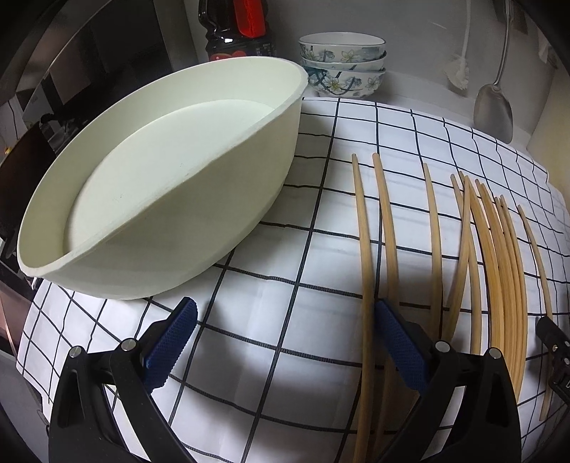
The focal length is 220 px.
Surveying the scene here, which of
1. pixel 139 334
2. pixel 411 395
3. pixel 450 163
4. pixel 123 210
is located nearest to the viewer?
pixel 411 395

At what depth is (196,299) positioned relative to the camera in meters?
0.12

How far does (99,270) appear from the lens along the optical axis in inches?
2.54

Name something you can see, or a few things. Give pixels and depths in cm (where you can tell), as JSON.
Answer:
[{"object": "cream oval tray", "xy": [149, 185], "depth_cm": 15.5}, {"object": "black grid", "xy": [306, 250], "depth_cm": 13.7}, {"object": "dark sauce bottle", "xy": [238, 28]}]

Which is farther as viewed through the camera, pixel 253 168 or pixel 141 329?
pixel 141 329

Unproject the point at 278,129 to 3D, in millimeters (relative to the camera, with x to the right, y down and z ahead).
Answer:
(-3, -48, 88)

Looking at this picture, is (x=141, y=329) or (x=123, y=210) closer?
(x=141, y=329)

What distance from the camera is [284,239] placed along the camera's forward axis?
0.14 meters

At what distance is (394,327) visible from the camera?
0.273ft

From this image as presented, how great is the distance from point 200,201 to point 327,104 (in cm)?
22.7

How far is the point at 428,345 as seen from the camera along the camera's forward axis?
64 mm

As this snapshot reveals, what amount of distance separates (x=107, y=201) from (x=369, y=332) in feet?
0.77

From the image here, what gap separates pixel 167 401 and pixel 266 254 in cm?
11.5

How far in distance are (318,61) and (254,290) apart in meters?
0.26

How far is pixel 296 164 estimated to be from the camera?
7.22 inches

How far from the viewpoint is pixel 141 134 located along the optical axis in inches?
8.66

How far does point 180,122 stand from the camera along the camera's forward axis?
0.21 metres

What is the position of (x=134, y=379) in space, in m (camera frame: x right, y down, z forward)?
(-0.047, 0.044, 0.046)
